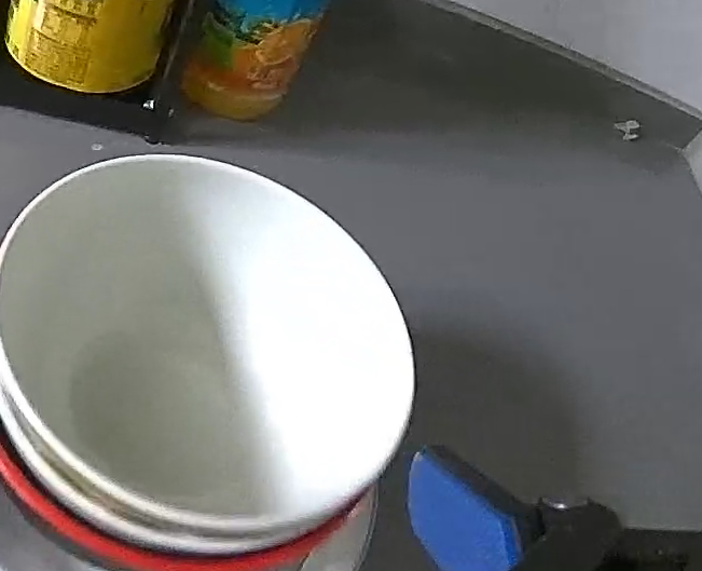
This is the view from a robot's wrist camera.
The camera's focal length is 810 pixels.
**At which pixel can you see a white bowl, and how far away, in inches?**
(207, 324), 13.8 inches

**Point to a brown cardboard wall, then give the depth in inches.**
There isn't a brown cardboard wall in this view.

